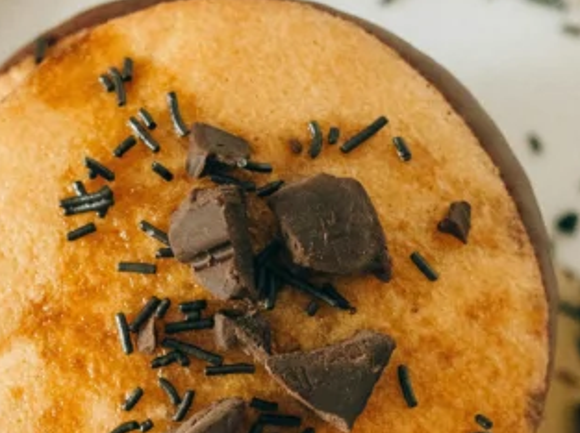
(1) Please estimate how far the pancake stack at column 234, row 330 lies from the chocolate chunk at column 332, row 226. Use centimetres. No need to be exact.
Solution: ~2 centimetres
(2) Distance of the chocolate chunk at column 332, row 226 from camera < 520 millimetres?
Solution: yes
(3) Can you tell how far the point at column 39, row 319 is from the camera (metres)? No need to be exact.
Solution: Maybe 0.41 metres.
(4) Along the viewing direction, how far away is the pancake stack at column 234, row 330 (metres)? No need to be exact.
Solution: Roughly 0.39 metres.
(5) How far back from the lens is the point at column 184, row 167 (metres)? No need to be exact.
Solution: It's about 0.41 metres away.
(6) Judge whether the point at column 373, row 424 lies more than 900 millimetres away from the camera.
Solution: no
